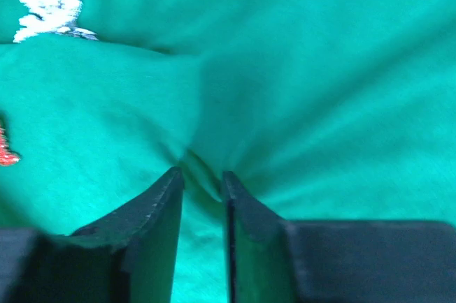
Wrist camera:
For the gripper to distance itself from the garment at (317, 82), does it need to move left or right?
left
moving the gripper 4 centimetres forward: do the fingertips end up short of the garment at (317, 82)? Return a boolean.
false
